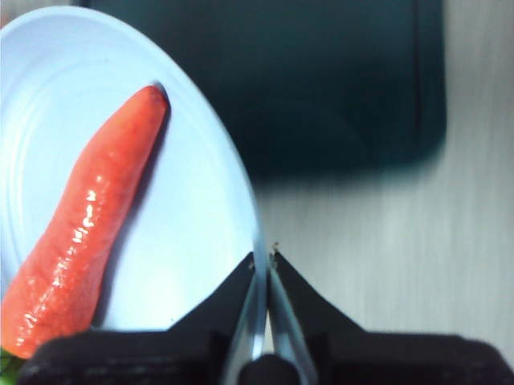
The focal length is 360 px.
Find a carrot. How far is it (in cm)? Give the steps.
Location: (50, 298)
Endpoints: (21, 357), (163, 94)
Size in pixels = √((163 - 21)² + (357 - 94)²) = 299 px
Physical size ≈ 14.4 cm
Depth = focal length × physical size / size in pixels = 360 × 14.4 / 299 = 17.3 cm
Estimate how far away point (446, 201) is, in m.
0.20
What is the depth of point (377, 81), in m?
0.20
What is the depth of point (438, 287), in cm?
20.0
